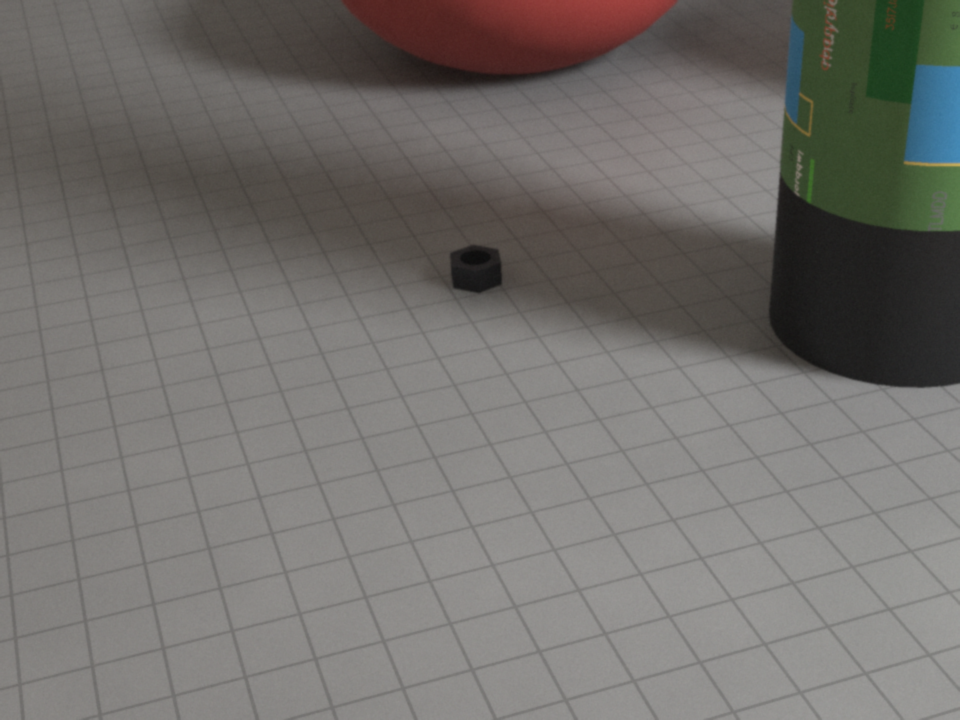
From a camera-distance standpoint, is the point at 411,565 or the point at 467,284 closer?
the point at 411,565

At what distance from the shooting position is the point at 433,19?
1.523 ft

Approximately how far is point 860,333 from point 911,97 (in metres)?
0.06

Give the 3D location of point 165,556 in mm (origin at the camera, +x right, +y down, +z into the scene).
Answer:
(-63, 39, 289)

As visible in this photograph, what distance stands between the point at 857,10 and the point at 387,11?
0.701 feet

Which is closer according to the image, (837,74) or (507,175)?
(837,74)

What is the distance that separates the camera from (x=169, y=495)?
12.06 inches

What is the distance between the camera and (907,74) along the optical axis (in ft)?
0.96

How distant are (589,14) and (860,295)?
17.7 cm

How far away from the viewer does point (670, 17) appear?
0.55m

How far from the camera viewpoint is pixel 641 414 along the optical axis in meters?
0.33

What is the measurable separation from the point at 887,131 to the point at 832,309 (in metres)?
0.05

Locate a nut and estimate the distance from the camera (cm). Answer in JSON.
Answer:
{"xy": [476, 268], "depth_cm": 37.2}

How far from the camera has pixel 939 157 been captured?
0.30 m

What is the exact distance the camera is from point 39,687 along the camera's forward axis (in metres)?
0.26

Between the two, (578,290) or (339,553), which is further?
(578,290)

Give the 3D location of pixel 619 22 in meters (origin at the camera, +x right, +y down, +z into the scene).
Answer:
(0.046, -0.111, 0.473)

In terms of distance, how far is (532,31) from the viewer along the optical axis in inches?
18.24
